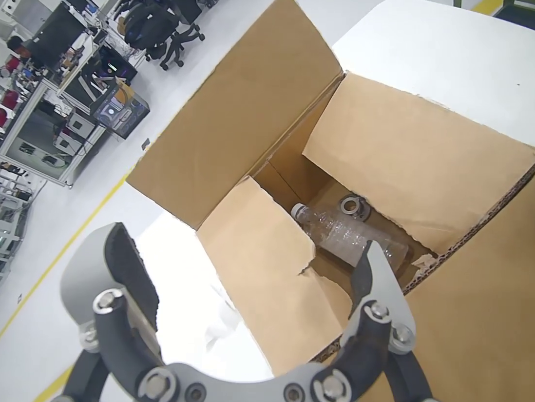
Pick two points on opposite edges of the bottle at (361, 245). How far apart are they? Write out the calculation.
Physical span ≈ 19.0 cm
Edges: (291, 210), (401, 265)
Apparent span = √((401 - 291)² + (265 - 210)²) = 123 px
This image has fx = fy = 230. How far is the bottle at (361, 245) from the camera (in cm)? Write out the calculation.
Distance = focal length · physical span / apparent span = 230 · 19.0 / 123 = 35.5 cm
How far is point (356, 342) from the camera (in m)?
0.079
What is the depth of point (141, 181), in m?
0.314
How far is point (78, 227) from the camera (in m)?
2.532
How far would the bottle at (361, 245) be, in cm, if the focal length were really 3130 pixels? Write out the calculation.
Distance = focal length · physical span / apparent span = 3130 · 19.0 / 123 = 483.5 cm
